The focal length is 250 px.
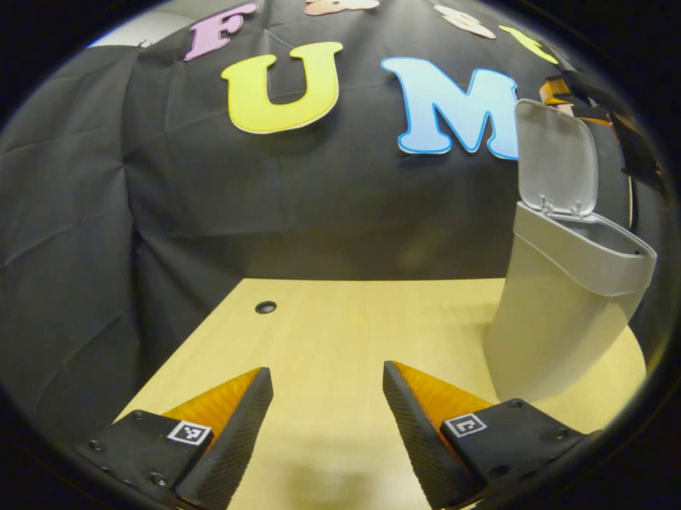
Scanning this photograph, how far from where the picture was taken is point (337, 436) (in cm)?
24.6

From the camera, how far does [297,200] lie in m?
0.564

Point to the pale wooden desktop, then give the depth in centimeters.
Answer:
(329, 325), 49.3 centimeters

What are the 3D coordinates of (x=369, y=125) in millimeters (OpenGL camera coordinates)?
(73, 336, -477)

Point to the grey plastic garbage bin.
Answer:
(556, 303)

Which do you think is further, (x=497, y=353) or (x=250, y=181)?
(x=250, y=181)

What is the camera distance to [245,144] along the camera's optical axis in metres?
0.522

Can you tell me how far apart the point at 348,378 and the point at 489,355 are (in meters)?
0.263

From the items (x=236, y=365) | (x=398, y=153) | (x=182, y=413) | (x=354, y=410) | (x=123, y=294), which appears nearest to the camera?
(x=182, y=413)

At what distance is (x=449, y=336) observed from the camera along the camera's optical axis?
17.03 inches

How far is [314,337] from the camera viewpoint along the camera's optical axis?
0.460 m

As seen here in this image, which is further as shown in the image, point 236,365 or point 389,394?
point 236,365

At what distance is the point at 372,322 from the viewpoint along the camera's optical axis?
1.631ft

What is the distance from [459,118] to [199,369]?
827 mm

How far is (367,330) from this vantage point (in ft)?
1.550

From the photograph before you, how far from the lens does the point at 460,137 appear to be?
45.1 cm

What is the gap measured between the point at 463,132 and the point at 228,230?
0.670m

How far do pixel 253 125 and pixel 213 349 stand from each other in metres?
0.599

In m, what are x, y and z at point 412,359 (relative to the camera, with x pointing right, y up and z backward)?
(0.135, -0.213, -0.387)
